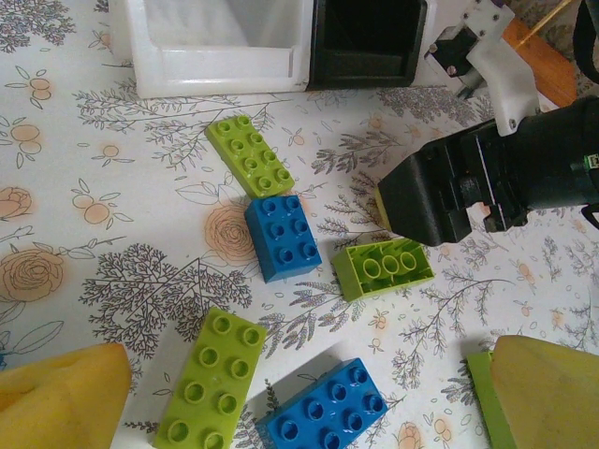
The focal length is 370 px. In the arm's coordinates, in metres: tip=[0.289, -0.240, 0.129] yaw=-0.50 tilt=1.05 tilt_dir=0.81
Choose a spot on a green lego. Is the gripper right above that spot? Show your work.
Green lego: pixel (202, 413)
Going straight down, the gripper lands at: (225, 395)
Offset right in the image ≈ -0.010 m
Offset up in the image ≈ -0.008 m
Image right, in the arm's axes = (cos(yaw), sin(yaw)) = (cos(-0.50), sin(-0.50)) = (0.878, -0.479)
Image up, in the arm's axes = (-sin(yaw), cos(yaw)) = (0.479, 0.878)
Move = offset right · image right + offset up · image up = -0.010 · (0.878, -0.479) + (-0.008) · (0.479, 0.878) = (-0.013, -0.002) m
New position = tip + move = (0.289, -0.240) + (-0.013, -0.002) = (0.276, -0.242) m
Length of the move = √((-0.013)² + (-0.002)²) = 0.013 m
Lined up (within 0.02 m)? 0.013 < 0.02, so yes
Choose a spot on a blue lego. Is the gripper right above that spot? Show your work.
Blue lego: pixel (328, 415)
Going straight down, the gripper lands at: (225, 395)
Offset right in the image ≈ 0.053 m
Offset up in the image ≈ -0.007 m
Image right, in the arm's axes = (cos(yaw), sin(yaw)) = (cos(-0.50), sin(-0.50)) = (0.878, -0.479)
Image up, in the arm's axes = (-sin(yaw), cos(yaw)) = (0.479, 0.878)
Move = offset right · image right + offset up · image up = 0.053 · (0.878, -0.479) + (-0.007) · (0.479, 0.878) = (0.043, -0.032) m
New position = tip + move = (0.289, -0.240) + (0.043, -0.032) = (0.332, -0.272) m
Length of the move = √(0.043² + (-0.032)²) = 0.054 m
Lined up (within 0.02 m)? 0.054 ≥ 0.02, so no
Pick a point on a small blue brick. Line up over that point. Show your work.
Small blue brick: pixel (277, 224)
Going straight down, the gripper lands at: (225, 395)
Offset right in the image ≈ 0.020 m
Offset up in the image ≈ 0.093 m
Image right, in the arm's axes = (cos(yaw), sin(yaw)) = (cos(-0.50), sin(-0.50)) = (0.878, -0.479)
Image up, in the arm's axes = (-sin(yaw), cos(yaw)) = (0.479, 0.878)
Move = offset right · image right + offset up · image up = 0.020 · (0.878, -0.479) + 0.093 · (0.479, 0.878) = (0.062, 0.072) m
New position = tip + move = (0.289, -0.240) + (0.062, 0.072) = (0.351, -0.168) m
Length of the move = √(0.062² + 0.072²) = 0.095 m
Lined up before the move (within 0.02 m)? 0.095 ≥ 0.02, so no
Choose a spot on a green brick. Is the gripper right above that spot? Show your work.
Green brick: pixel (371, 270)
Going straight down, the gripper lands at: (225, 395)
Offset right in the image ≈ 0.088 m
Offset up in the image ≈ 0.078 m
Image right, in the arm's axes = (cos(yaw), sin(yaw)) = (cos(-0.50), sin(-0.50)) = (0.878, -0.479)
Image up, in the arm's axes = (-sin(yaw), cos(yaw)) = (0.479, 0.878)
Move = offset right · image right + offset up · image up = 0.088 · (0.878, -0.479) + 0.078 · (0.479, 0.878) = (0.115, 0.026) m
New position = tip + move = (0.289, -0.240) + (0.115, 0.026) = (0.404, -0.214) m
Length of the move = √(0.115² + 0.026²) = 0.118 m
Lined up (within 0.02 m)? 0.118 ≥ 0.02, so no
